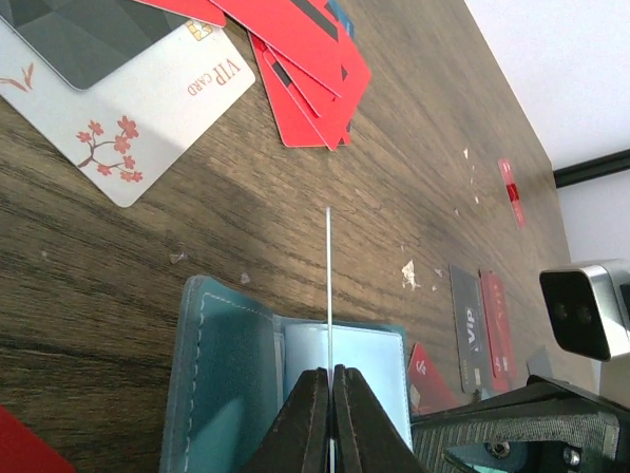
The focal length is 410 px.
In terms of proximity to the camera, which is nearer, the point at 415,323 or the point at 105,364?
the point at 105,364

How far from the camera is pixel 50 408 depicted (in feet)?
0.297

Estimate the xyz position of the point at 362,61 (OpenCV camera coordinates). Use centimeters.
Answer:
(2.9, -10.5, 25.0)

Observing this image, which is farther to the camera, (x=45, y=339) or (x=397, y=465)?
(x=45, y=339)

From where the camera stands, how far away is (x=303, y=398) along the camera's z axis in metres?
0.077

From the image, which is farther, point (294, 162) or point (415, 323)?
point (415, 323)

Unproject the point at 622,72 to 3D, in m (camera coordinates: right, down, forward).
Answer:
(0.479, -0.256, 0.626)

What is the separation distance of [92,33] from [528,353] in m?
0.415

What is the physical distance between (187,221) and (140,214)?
1.5cm

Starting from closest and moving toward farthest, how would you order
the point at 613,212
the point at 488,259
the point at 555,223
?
the point at 488,259, the point at 555,223, the point at 613,212

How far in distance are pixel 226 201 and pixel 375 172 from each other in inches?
4.42

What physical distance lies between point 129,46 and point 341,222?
0.109m

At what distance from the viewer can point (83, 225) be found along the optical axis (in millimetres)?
106

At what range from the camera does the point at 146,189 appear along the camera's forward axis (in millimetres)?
120

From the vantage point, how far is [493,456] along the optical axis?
0.181 metres

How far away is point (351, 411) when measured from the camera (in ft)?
0.232

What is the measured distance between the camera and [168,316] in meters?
0.117

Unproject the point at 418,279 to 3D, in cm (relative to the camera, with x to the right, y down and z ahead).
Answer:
(6.1, 2.5, 24.3)

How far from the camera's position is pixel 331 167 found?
0.200 m

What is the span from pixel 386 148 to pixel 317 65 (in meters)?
0.072

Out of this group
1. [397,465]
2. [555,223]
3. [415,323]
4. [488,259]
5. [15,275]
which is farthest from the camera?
[555,223]

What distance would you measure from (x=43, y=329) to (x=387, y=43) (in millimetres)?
279

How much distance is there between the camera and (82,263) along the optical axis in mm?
103
